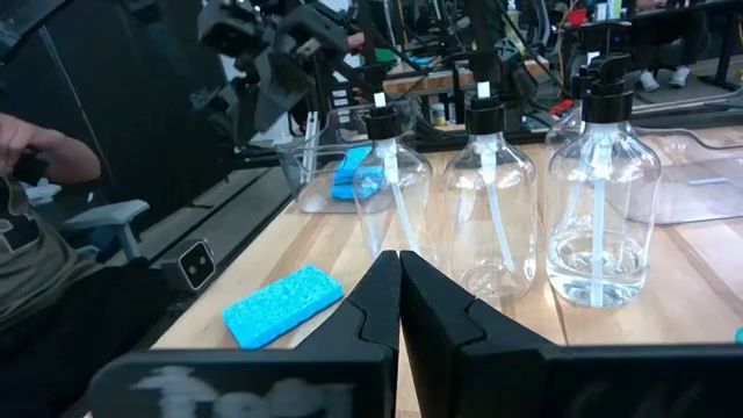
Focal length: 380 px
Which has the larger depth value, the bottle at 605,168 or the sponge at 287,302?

The sponge.

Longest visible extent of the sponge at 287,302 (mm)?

Around 102 millimeters.

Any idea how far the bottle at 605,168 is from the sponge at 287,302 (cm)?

Around 28 centimeters.

